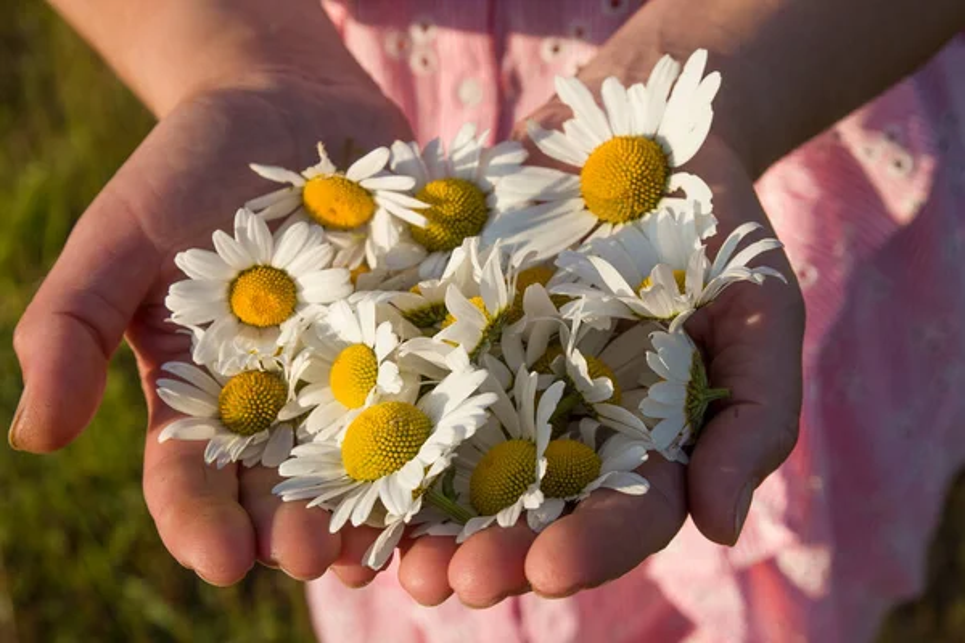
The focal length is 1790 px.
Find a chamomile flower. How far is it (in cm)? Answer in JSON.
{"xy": [613, 158], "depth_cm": 35.5}
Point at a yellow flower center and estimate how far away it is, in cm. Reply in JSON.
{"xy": [624, 179], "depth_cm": 35.2}
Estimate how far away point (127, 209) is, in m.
0.352
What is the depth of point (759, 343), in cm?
32.2
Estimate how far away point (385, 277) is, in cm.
35.2
